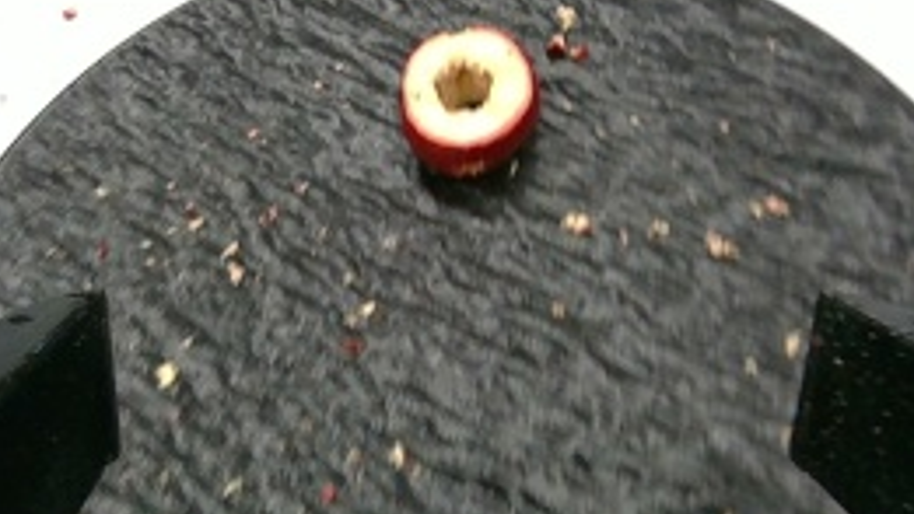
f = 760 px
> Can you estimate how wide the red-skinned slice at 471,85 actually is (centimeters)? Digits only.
2.7
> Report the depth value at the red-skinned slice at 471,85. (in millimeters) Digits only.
155
